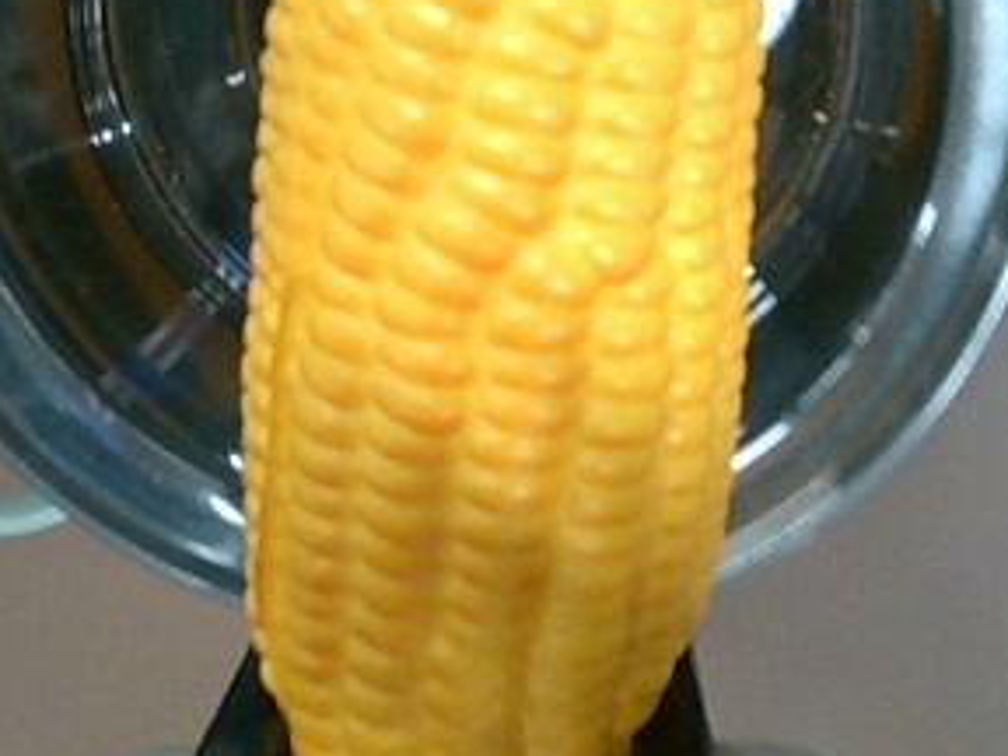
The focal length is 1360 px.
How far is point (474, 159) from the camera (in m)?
0.103
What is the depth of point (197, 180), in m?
0.339
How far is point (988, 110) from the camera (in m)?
0.253
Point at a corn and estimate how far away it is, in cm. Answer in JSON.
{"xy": [505, 215], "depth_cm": 10.4}
